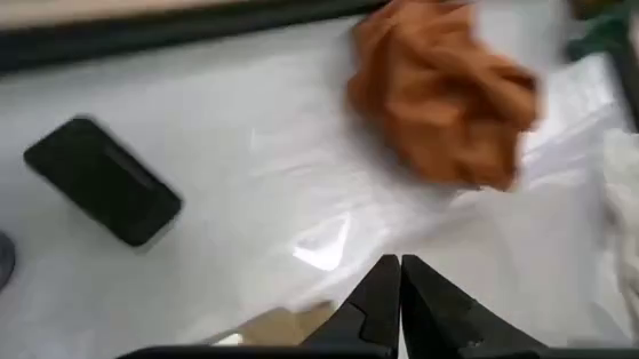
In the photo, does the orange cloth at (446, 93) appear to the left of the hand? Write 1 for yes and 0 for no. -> 0
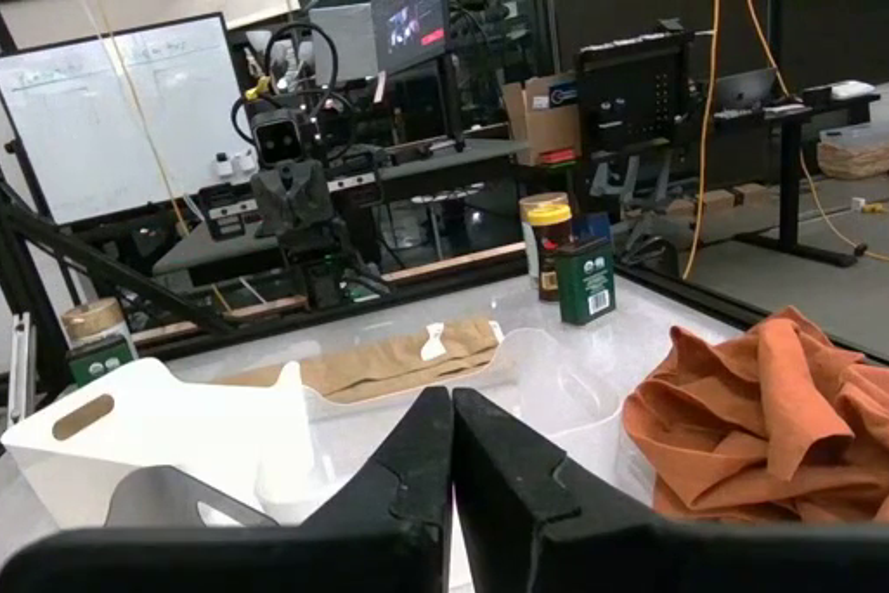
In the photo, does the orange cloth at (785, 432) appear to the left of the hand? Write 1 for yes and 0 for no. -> 0
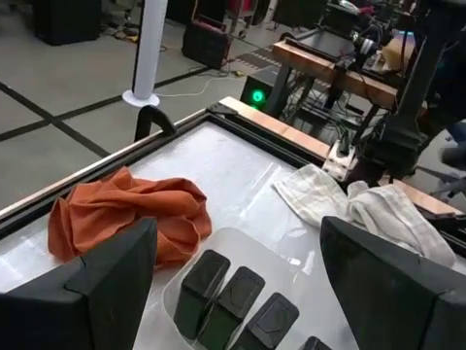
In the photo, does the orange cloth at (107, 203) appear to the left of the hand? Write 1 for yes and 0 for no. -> 1
